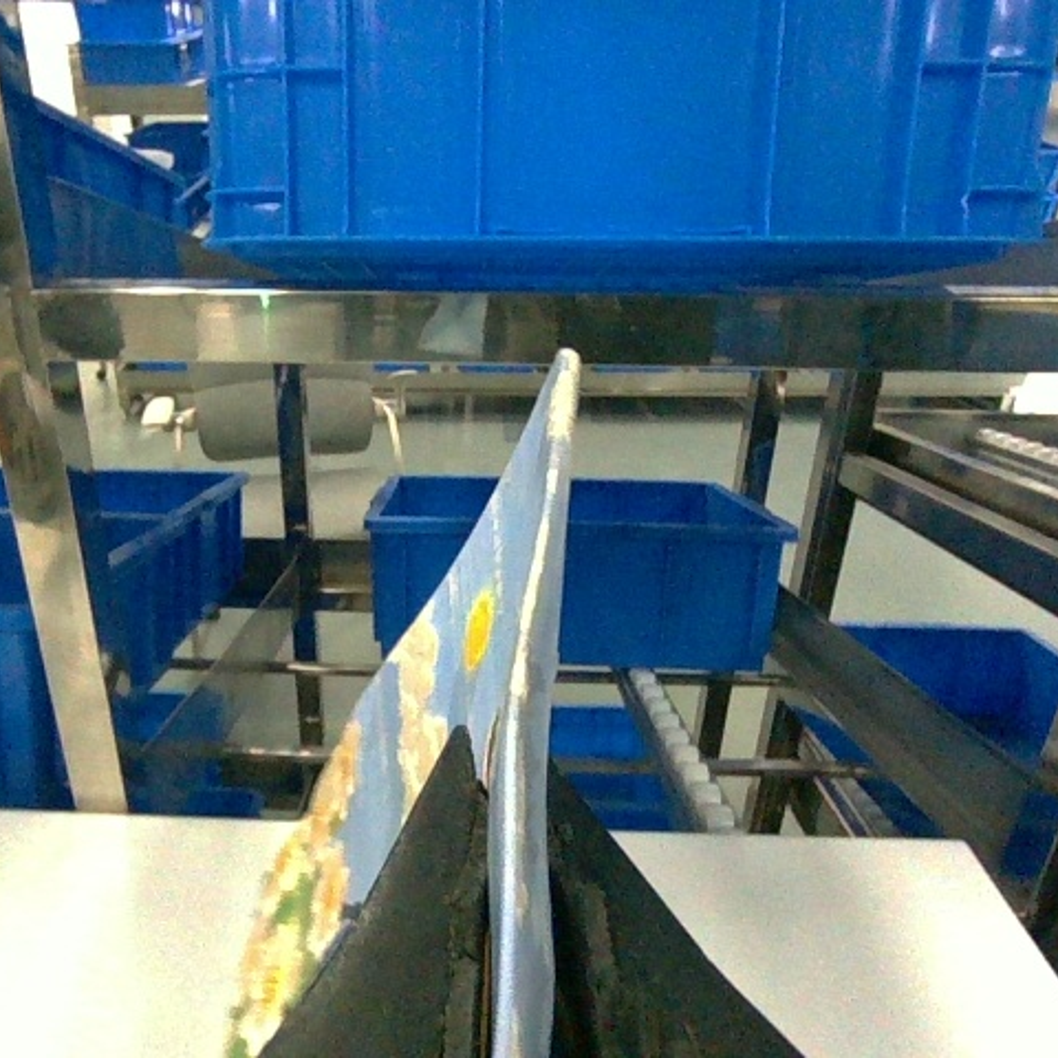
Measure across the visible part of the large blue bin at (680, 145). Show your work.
Actual span ≈ 39.4 cm
Endpoints: (214, 145), (1037, 145)
Apparent span = 1037 - 214 = 823 px
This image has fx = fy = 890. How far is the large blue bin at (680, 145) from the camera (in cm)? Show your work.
Depth = focal length * actual span / apparent span = 890 * 39.4 / 823 = 42.6 cm
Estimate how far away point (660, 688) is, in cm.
93.4
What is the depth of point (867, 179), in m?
0.418
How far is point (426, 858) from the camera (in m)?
0.075
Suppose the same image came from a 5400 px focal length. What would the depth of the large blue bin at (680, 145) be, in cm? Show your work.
Depth = focal length * actual span / apparent span = 5400 * 39.4 / 823 = 258.5 cm
